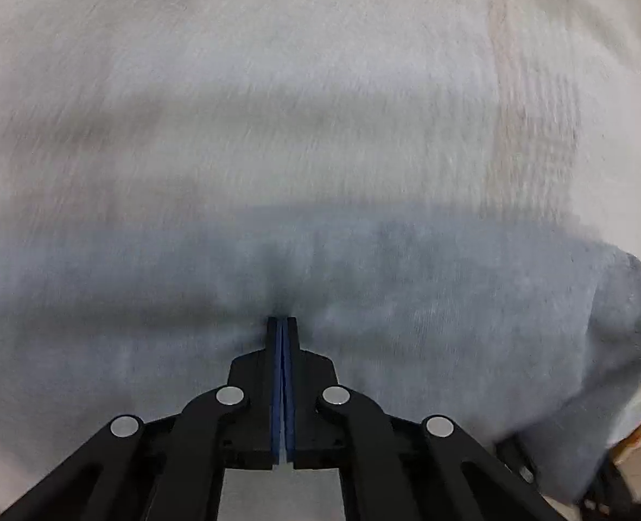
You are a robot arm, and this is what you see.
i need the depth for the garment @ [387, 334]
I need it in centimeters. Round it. The garment @ [387, 334] has a depth from the camera of 13 cm.
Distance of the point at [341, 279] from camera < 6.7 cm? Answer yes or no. No.
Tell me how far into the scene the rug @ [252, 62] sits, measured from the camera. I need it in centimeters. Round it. The estimated depth of the rug @ [252, 62] from the camera is 9 cm.
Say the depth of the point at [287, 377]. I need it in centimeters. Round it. The camera sees the point at [287, 377] at a depth of 9 cm.
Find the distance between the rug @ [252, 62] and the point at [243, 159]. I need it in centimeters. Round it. The estimated distance from the point at [243, 159] to the rug @ [252, 62] is 3 cm.
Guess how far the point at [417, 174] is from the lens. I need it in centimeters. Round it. The point at [417, 174] lies at roughly 11 cm from the camera.
